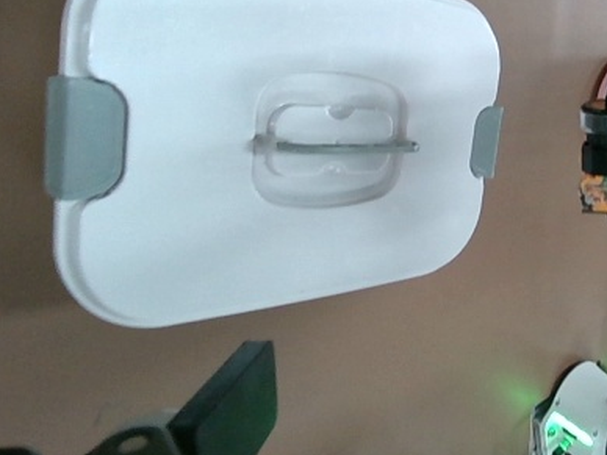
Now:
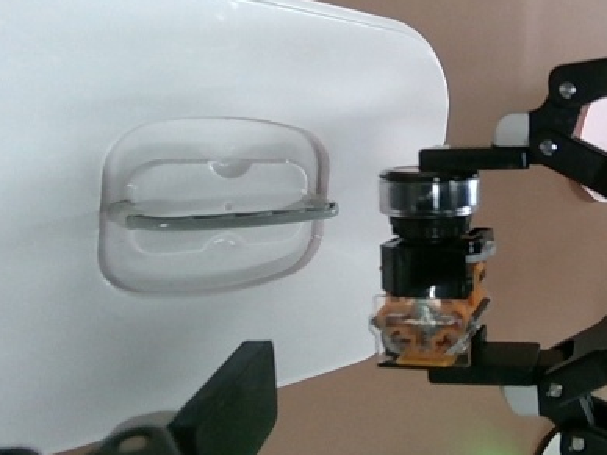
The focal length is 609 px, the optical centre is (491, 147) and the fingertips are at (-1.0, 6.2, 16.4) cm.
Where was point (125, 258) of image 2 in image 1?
[267, 177]
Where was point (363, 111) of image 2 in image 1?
[435, 71]
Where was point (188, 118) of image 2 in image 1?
[311, 72]
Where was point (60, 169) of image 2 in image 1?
[228, 107]
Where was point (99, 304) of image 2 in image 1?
[251, 209]
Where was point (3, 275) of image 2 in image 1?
[193, 183]
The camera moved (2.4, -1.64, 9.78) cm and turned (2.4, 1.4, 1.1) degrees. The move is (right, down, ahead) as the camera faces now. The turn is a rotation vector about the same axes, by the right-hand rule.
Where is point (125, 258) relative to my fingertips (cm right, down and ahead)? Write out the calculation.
In image 1: (267, 177)
Lens distortion: small
With the camera's turn undone = (267, 177) rotated by (-2.4, -1.4, -1.1) degrees = (250, 208)
Shift in x = 250 - 125 = 125 px
Pixels from centre = 250 - 491 = -241 px
Depth = (focal length * move right - pixels from centre * move ahead) / shift = (609 * 2.4 - (-241) * 9.78) / 125 = (1461.6 - (-2356.98)) / 125 = 3818.58 / 125 = 30.5 cm
Right of the camera ≈ -18.5 cm
Down from the camera ≈ 5.7 cm
Offset = (right, down, depth) - fingertips = (-18.5, 5.7, 30.5) - (-1.0, 6.2, 16.4) = (-17.5, -0.5, 14.1) cm
Is that point where the fingertips would close? no
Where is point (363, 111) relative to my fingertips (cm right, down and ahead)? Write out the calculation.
In image 1: (435, 71)
Lens distortion: small
With the camera's turn undone = (435, 71) rotated by (-2.4, -1.4, -1.1) degrees = (419, 98)
Shift in x = 419 - 363 = 56 px
Pixels from centre = 419 - 491 = -72 px
Depth = (focal length * move right - pixels from centre * move ahead) / shift = (609 * 2.4 - (-72) * 9.78) / 56 = (1461.6 - (-704.16)) / 56 = 2165.76 / 56 = 38.7 cm
Right of the camera = (x - centre x) * depth / focal length = (363 - 491) * 38.7 / 609 = -8.1 cm
Down from the camera = (y - centre y) * depth / focal length = (111 - 147) * 38.7 / 609 = -2.3 cm
Offset = (right, down, depth) - fingertips = (-8.1, -2.3, 38.7) - (-1.0, 6.2, 16.4) = (-7.1, -8.5, 22.3) cm
Is that point where the fingertips would close? no
